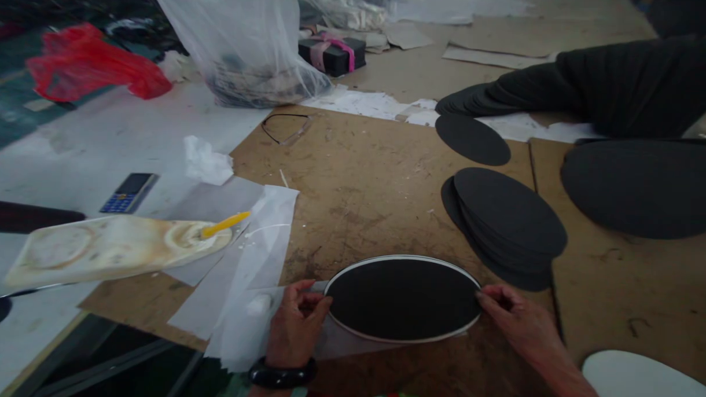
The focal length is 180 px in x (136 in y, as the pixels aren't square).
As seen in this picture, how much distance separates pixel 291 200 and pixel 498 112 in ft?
2.078

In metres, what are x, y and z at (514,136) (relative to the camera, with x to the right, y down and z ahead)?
(0.419, -0.213, 0.434)

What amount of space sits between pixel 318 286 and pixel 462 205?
1.087 ft

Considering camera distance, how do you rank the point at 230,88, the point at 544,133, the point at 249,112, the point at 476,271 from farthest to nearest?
the point at 249,112, the point at 230,88, the point at 544,133, the point at 476,271

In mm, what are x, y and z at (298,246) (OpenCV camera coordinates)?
(-102, 120, 355)

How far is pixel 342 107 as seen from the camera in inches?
21.22

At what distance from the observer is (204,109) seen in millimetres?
588

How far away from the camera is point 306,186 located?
16.41 inches

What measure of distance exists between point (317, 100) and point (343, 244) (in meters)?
0.546

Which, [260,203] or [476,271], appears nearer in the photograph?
[476,271]

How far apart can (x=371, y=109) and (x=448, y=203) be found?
421mm

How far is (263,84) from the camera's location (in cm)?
48.5

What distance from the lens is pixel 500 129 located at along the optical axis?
45.0 centimetres

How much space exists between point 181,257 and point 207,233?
8.4cm

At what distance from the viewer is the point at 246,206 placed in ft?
1.292

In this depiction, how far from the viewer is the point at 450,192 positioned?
0.366m

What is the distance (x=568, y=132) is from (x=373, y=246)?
25.12 inches

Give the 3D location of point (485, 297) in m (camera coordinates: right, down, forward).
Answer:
(0.196, 0.195, 0.250)

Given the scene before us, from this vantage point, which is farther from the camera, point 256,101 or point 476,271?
point 256,101

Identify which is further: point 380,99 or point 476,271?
point 380,99

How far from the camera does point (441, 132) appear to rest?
0.463m

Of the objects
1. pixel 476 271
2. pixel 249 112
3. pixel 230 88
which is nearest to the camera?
pixel 476 271

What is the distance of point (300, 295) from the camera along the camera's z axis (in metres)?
0.289
